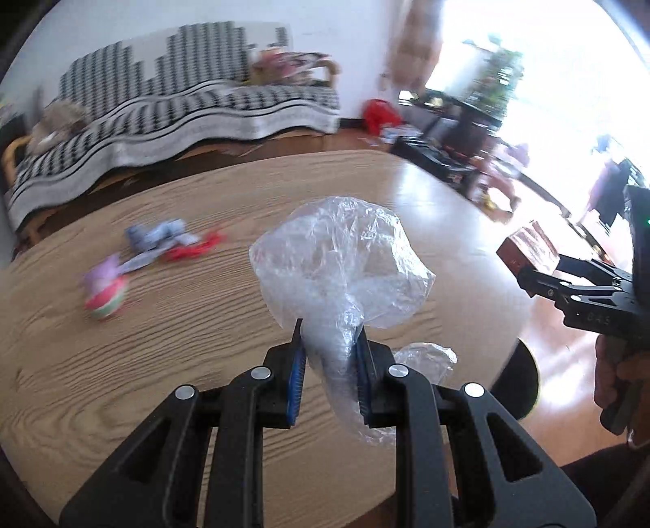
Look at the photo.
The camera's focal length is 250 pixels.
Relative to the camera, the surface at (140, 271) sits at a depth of 0.25 meters.
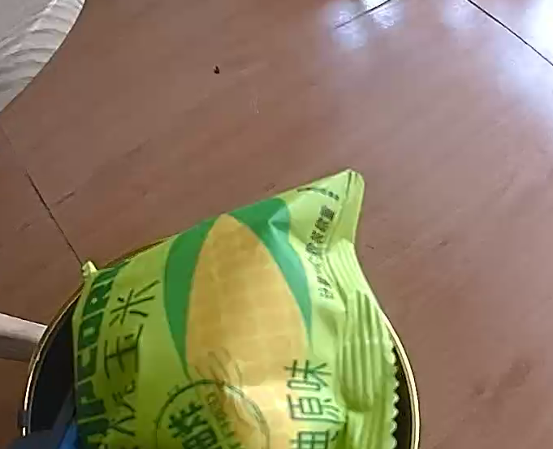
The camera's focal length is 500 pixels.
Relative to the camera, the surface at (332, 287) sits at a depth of 0.10 meters.
